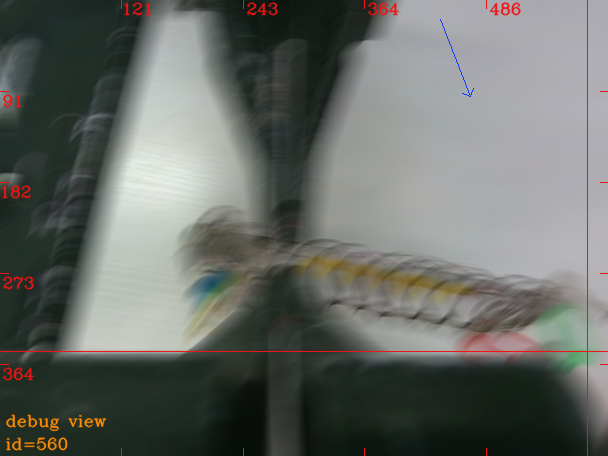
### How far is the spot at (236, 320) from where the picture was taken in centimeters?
9.7 cm

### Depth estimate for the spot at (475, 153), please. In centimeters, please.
35.0 cm

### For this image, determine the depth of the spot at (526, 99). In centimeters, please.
36.8 cm

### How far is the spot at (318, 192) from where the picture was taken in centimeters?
32.2 cm

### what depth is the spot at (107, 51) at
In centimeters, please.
30.9 cm

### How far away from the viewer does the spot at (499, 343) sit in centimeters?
32.4 cm

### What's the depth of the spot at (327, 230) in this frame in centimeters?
31.7 cm

